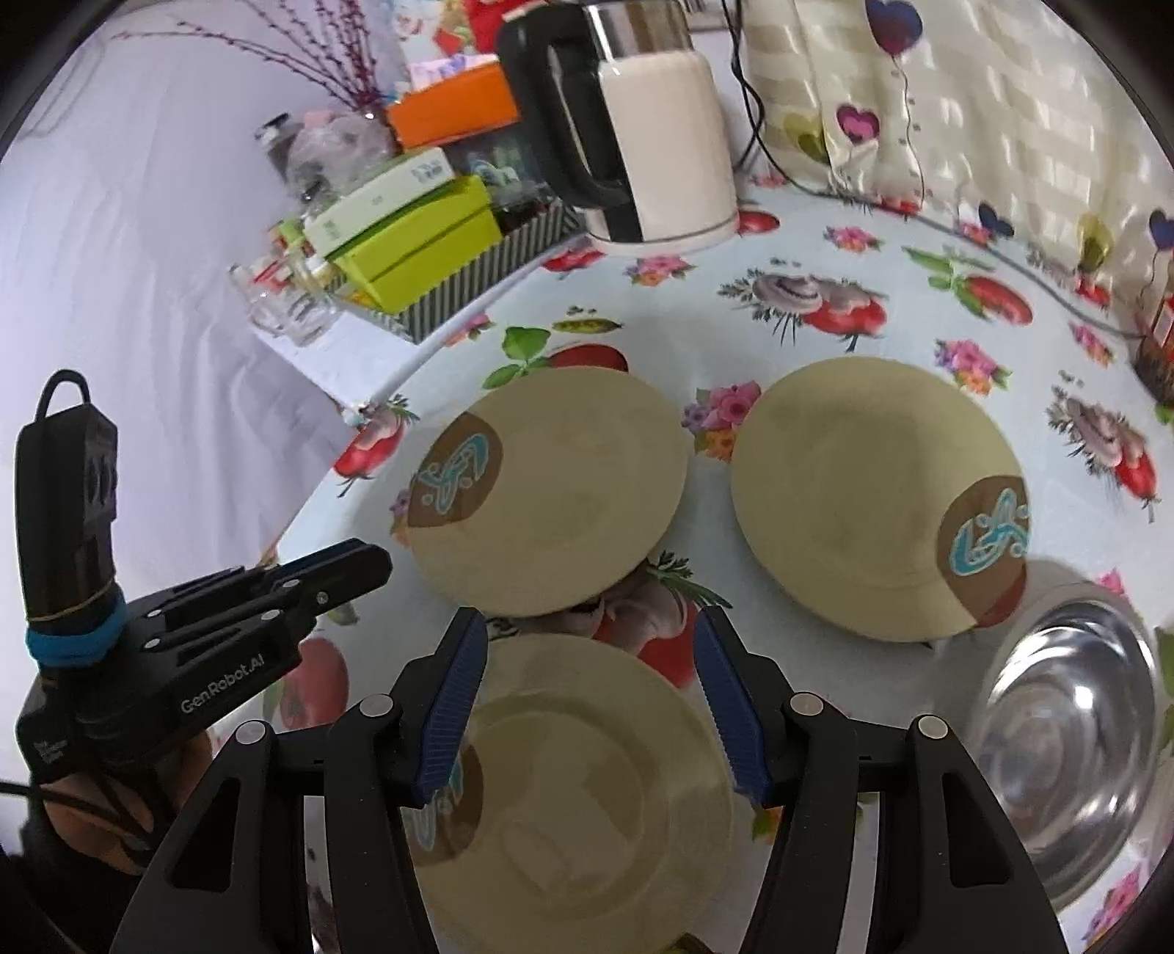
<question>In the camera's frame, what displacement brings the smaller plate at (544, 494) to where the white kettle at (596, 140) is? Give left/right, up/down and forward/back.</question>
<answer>Right: 2.9 cm; up: 26.7 cm; forward: 3.4 cm.</answer>
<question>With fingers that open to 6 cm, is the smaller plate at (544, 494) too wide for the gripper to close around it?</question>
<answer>Yes.</answer>
